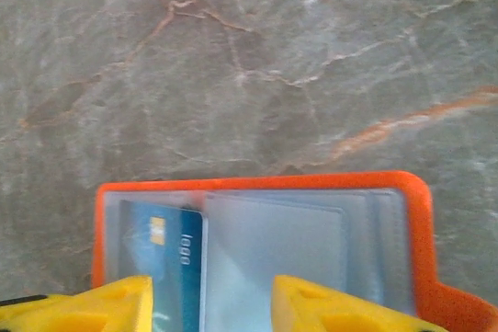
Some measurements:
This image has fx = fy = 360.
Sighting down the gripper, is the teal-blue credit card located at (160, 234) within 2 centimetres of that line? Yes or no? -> No
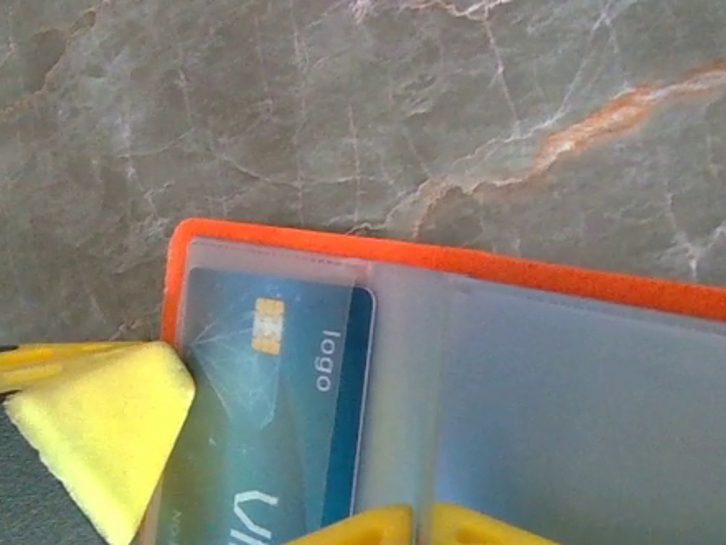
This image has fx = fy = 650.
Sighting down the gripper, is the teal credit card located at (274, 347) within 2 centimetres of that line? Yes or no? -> No
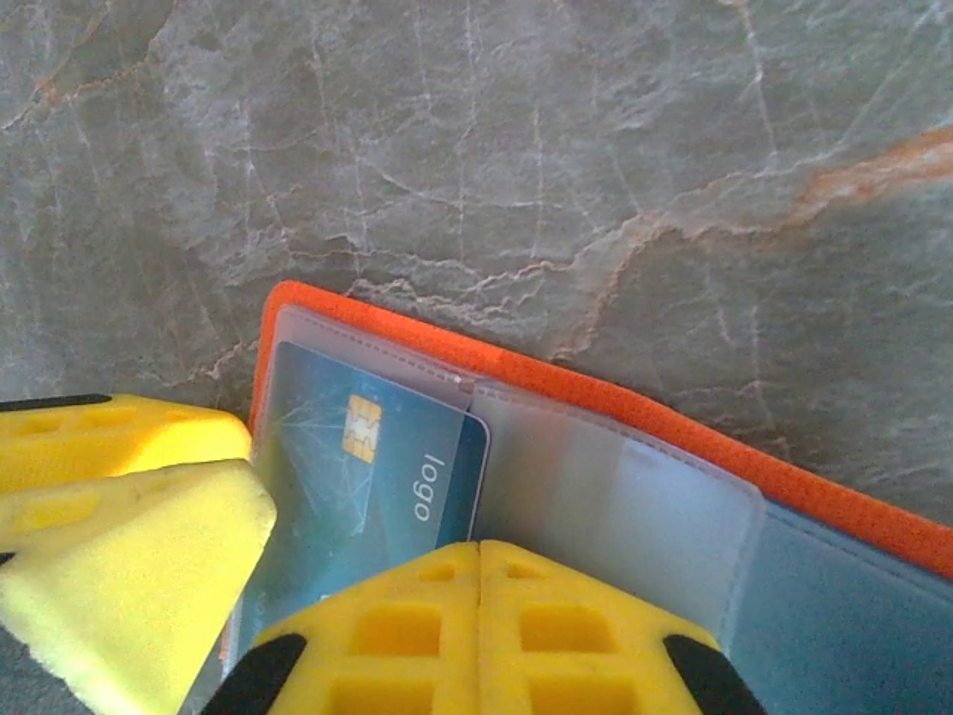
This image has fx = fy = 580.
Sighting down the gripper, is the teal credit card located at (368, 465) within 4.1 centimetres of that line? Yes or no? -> Yes
